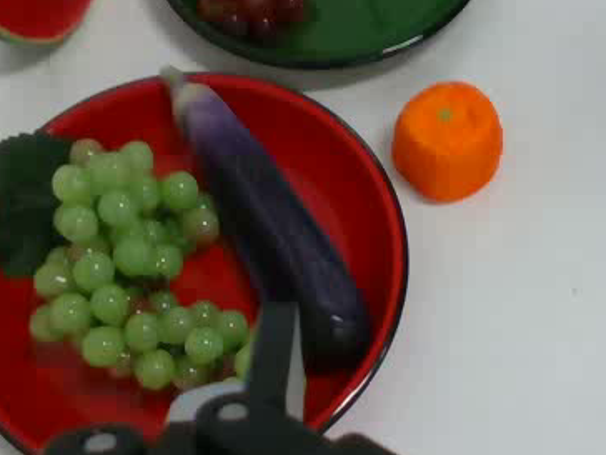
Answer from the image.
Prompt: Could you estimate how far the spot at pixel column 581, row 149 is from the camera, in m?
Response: 0.589 meters

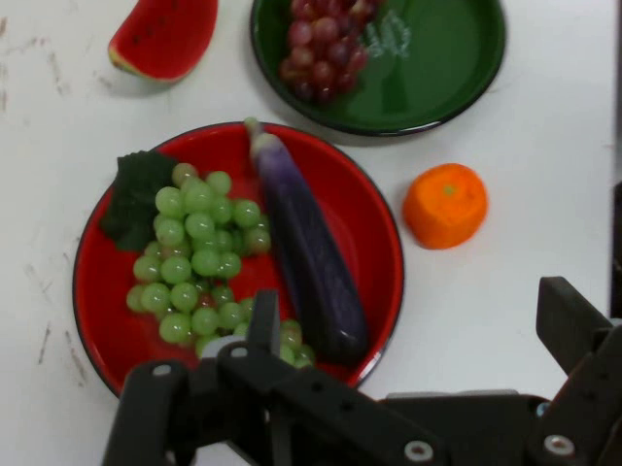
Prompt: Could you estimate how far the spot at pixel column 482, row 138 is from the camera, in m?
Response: 0.501 meters

